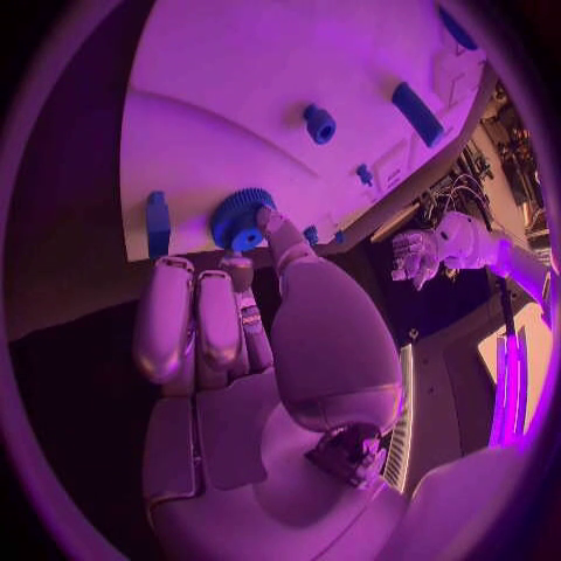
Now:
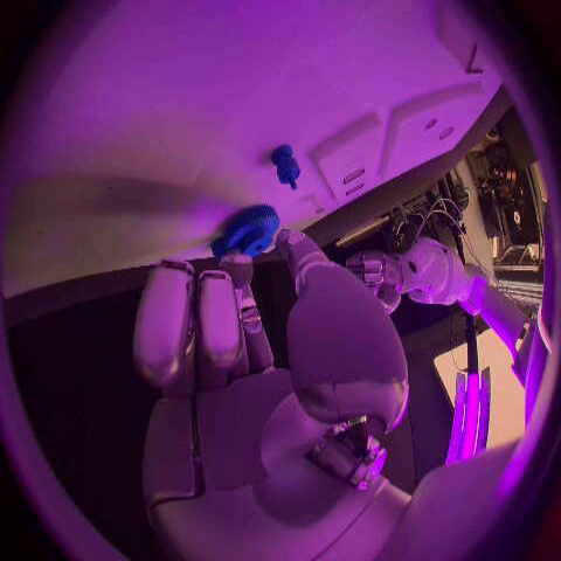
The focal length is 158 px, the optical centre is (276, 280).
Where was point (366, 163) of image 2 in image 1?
[401, 164]
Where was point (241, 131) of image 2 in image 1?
[351, 159]
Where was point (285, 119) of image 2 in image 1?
[368, 152]
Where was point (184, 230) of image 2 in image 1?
[300, 217]
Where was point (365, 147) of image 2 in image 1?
[400, 157]
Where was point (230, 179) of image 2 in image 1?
[337, 183]
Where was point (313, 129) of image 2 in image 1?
[377, 154]
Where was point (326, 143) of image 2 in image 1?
[381, 159]
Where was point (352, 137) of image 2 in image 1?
[394, 154]
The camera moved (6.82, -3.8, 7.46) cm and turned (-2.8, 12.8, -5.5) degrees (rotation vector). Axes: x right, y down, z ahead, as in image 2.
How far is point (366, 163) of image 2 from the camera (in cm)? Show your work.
In image 1: (401, 164)
Lens distortion: too large to triangulate
Estimated depth: about 11.5 cm
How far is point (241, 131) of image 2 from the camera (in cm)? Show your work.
In image 1: (351, 159)
Lens distortion: too large to triangulate
Estimated depth: about 5.9 cm
